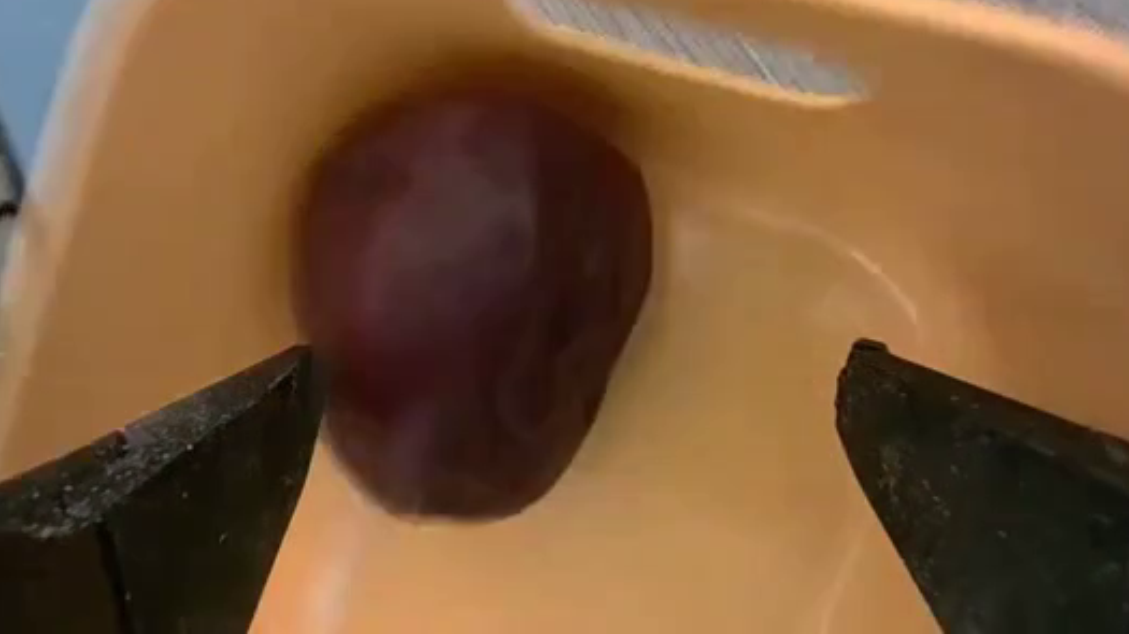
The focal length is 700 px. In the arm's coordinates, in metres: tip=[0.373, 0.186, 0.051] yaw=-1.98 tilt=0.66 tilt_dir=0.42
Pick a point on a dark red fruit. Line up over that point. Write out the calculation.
Dark red fruit: at (472, 321)
Going straight down, the gripper lands at: (631, 357)
Offset right in the picture ≈ -0.015 m
Offset up in the picture ≈ 0.008 m
Picture right, in the arm's axes = (cos(yaw), sin(yaw)) = (cos(-1.98), sin(-1.98)) = (-0.398, -0.917)
Picture up, in the arm's axes = (-sin(yaw), cos(yaw)) = (0.917, -0.398)
Move = offset right · picture right + offset up · picture up = -0.015 · (-0.398, -0.917) + 0.008 · (0.917, -0.398) = (0.013, 0.011) m
Goal = tip + move = (0.373, 0.186) + (0.013, 0.011) = (0.386, 0.197) m
Length of the move = √(0.013² + 0.011²) = 0.017 m
Lined up before moving (within 0.02 m)? 0.017 < 0.02, so yes
